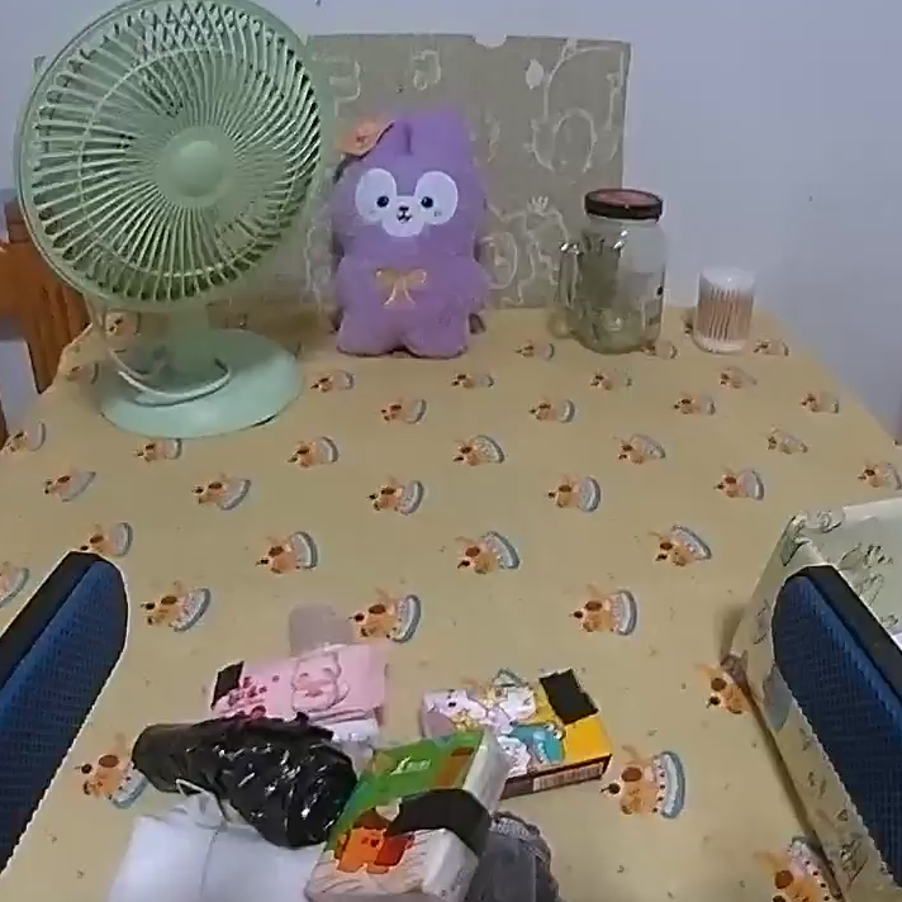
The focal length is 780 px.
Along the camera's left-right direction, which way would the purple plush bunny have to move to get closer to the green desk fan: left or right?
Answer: left
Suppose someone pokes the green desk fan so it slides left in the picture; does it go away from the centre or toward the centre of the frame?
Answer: away from the centre
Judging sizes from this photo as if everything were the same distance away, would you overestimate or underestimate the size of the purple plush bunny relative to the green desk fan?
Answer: underestimate
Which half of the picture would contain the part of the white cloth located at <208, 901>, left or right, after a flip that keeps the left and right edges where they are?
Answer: left
